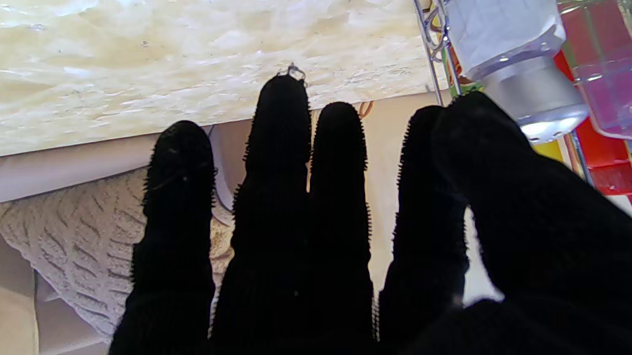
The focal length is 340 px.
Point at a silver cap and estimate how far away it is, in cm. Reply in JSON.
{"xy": [529, 88], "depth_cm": 12.7}
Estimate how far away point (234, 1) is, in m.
0.167
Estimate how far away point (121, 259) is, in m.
0.328
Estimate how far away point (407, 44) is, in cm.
27.7
